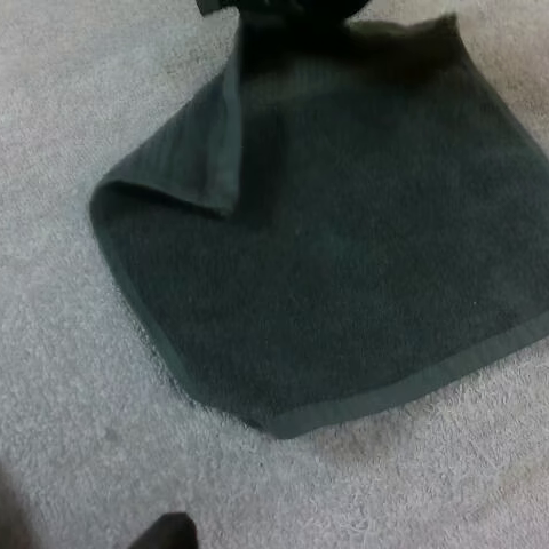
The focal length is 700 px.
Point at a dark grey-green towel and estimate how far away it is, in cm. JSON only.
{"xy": [343, 231], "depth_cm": 43.5}
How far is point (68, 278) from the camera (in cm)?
38.4
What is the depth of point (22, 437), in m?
0.36
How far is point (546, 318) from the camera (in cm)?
42.1
